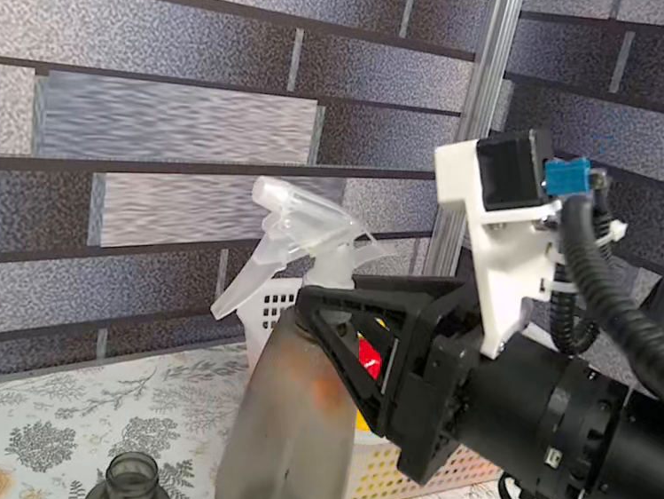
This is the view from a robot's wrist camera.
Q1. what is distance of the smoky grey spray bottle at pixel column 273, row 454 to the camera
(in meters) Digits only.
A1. 0.338

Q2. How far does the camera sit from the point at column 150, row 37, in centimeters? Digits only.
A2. 60.1

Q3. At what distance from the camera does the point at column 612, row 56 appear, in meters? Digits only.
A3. 0.794

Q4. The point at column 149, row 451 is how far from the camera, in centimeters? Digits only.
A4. 54.6

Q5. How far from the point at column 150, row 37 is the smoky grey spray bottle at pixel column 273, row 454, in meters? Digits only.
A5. 0.440

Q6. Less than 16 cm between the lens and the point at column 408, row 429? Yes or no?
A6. no

